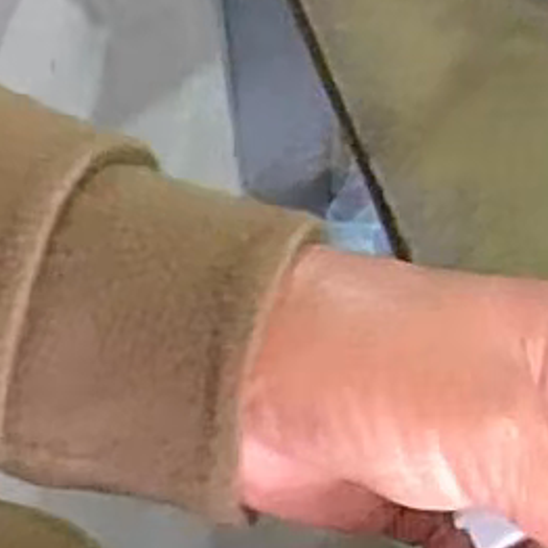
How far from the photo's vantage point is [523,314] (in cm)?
24.9

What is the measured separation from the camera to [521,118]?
40.4 centimetres

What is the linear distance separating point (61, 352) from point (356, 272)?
0.06 meters

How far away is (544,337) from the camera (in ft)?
0.81

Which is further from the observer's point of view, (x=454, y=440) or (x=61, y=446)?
(x=61, y=446)

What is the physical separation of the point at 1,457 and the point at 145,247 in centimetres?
6.1

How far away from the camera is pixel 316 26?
16.82 inches

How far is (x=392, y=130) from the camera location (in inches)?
15.96

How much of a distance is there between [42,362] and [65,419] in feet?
0.04

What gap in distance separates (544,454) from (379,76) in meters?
0.21

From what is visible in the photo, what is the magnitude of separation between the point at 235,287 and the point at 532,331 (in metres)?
0.06

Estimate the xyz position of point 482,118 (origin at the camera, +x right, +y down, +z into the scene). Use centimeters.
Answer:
(7.1, -5.3, 40.5)

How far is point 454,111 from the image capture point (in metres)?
0.41

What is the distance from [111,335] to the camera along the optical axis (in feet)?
0.80

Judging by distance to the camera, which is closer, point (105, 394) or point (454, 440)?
point (454, 440)

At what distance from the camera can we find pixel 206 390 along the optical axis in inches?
9.50

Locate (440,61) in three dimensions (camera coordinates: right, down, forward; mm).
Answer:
(58, -74, 416)

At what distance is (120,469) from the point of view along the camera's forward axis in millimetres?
262

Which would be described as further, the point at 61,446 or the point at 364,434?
the point at 61,446

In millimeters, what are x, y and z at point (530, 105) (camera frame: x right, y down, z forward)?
(88, -58, 407)
